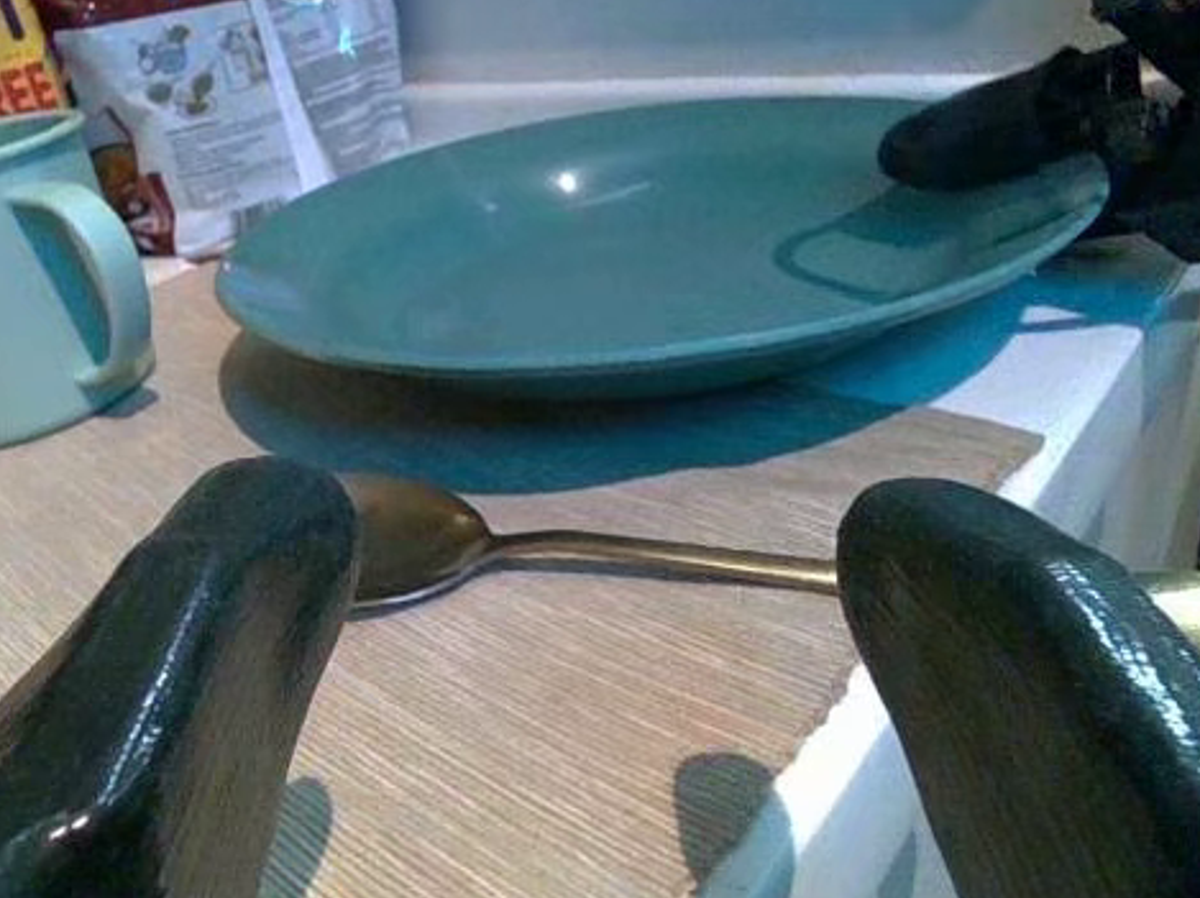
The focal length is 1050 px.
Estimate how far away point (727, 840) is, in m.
0.136
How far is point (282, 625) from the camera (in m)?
0.084
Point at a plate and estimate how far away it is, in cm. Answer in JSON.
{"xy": [686, 244], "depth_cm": 32.0}
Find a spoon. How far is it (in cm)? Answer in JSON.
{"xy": [426, 538], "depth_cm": 20.2}
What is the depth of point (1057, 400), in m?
0.219
